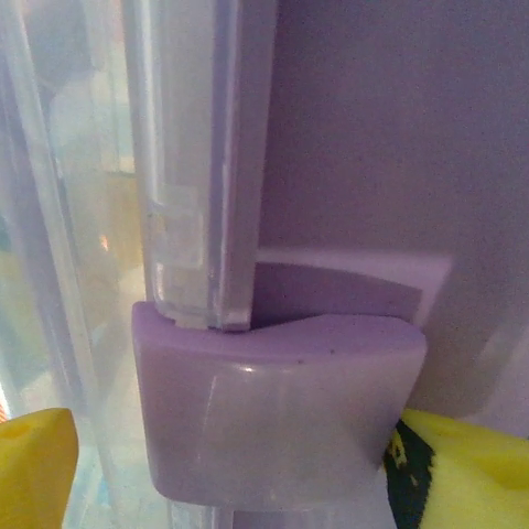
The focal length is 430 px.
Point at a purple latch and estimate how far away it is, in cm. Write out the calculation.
Location: (274, 409)
Edges: (141, 403), (397, 418)
Span in the image = √((397 − 141)² + (418 − 403)²) = 256 px
True span ≈ 4.7 cm
Distance from the camera = focal length × true span ÷ span in the image = 430 × 4.7 ÷ 256 = 7.9 cm
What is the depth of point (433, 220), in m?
0.070
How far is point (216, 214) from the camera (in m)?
0.066
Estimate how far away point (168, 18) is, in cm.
5.6
